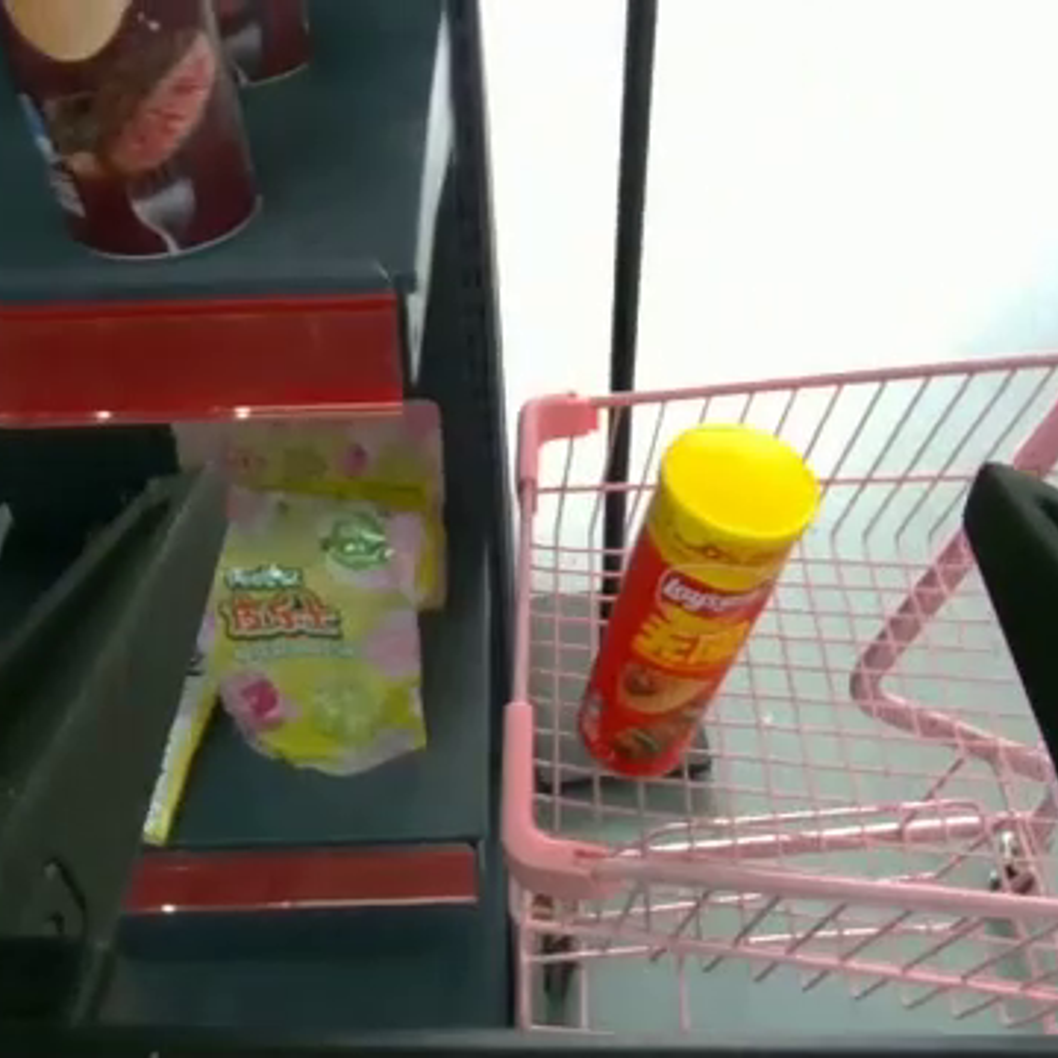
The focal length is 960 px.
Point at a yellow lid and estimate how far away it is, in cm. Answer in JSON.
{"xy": [739, 480], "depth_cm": 40.9}
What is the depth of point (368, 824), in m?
0.637
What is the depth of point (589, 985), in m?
1.059
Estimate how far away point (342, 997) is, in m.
0.930
